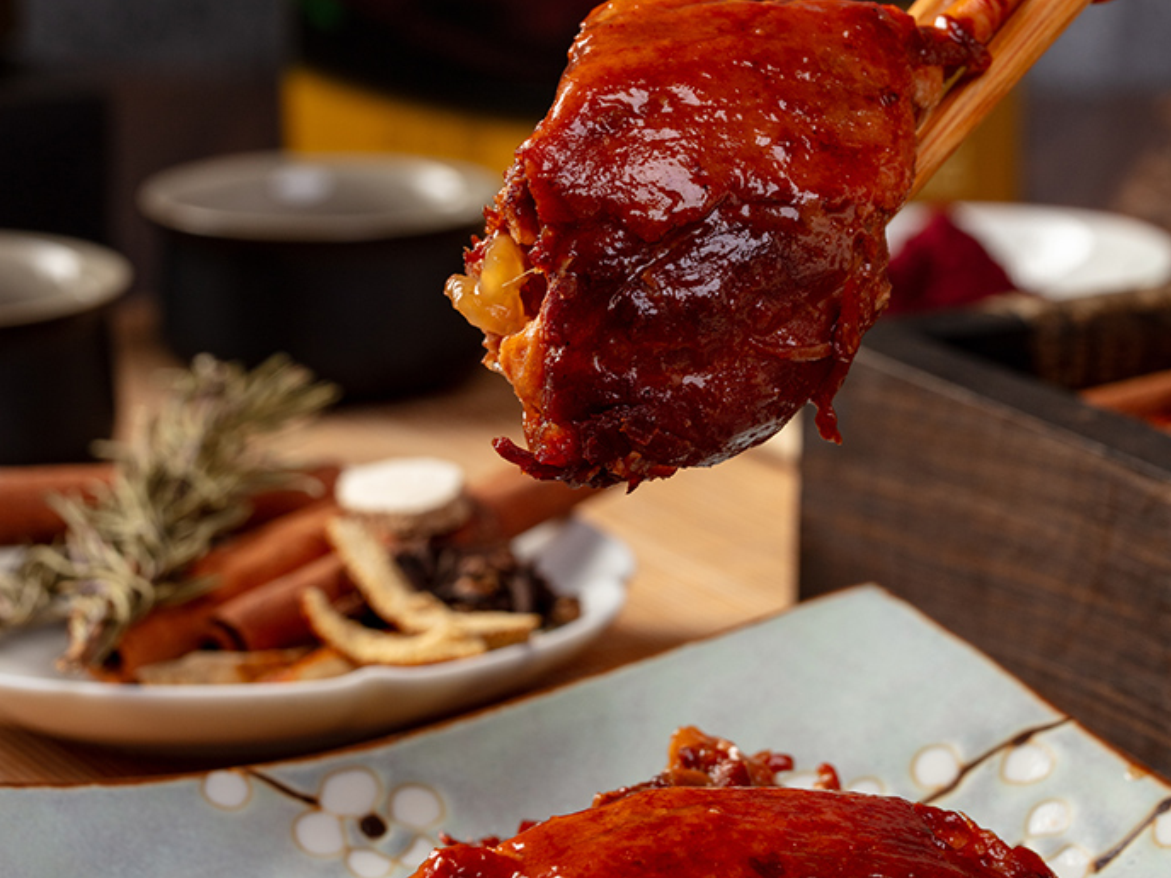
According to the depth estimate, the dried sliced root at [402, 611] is 0.463 m from the camera.
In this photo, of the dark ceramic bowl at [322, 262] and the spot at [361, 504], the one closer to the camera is the spot at [361, 504].
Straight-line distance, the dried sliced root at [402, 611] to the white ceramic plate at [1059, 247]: 0.306 m.
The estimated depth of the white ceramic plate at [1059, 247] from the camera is 0.709 m.
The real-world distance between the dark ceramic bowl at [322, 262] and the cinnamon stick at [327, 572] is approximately 0.166 m.
